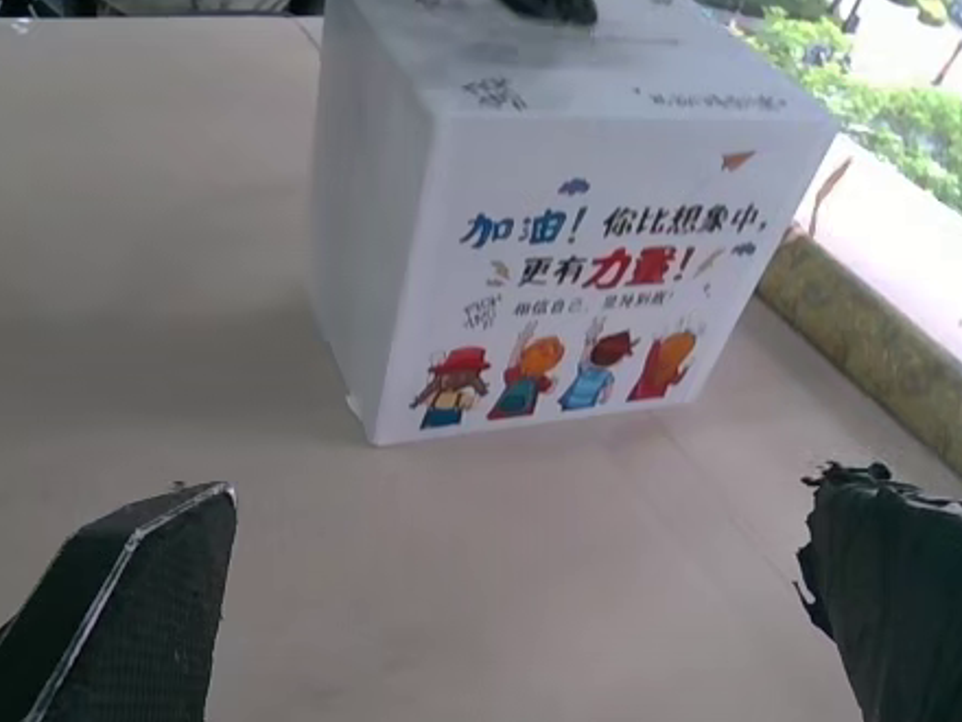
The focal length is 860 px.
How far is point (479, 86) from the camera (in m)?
0.269
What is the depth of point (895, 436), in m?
0.427
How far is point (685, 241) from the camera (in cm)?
31.2
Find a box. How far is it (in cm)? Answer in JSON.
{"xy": [558, 248], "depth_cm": 29.5}
